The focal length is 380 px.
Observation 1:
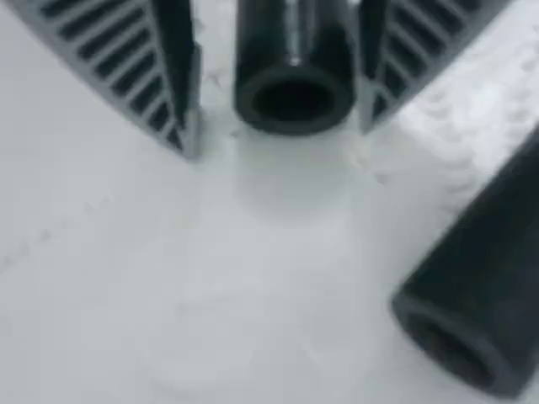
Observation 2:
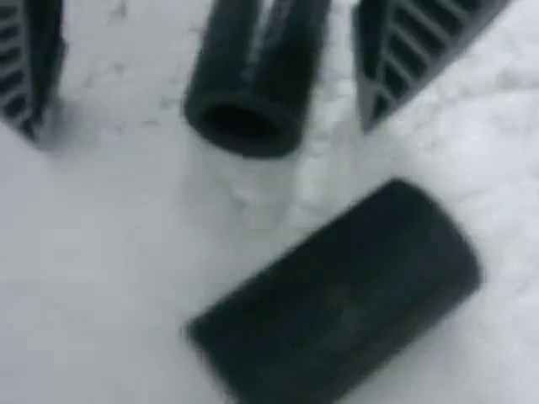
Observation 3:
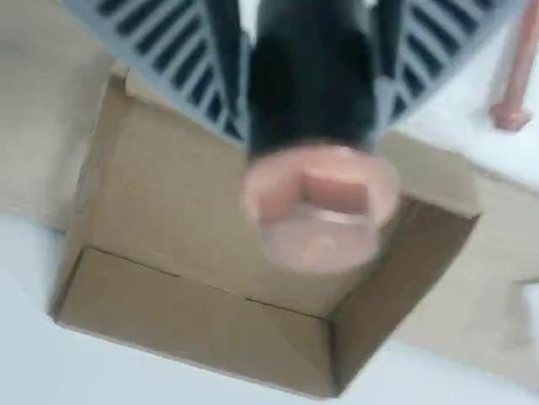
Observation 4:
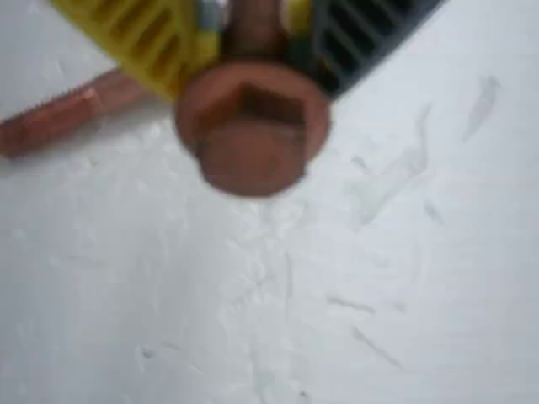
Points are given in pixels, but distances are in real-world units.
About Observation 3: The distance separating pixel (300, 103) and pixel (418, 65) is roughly 3 cm.
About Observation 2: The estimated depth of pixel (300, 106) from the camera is 10 cm.
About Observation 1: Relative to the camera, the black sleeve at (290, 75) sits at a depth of 10 cm.
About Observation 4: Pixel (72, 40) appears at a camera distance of 18 cm.
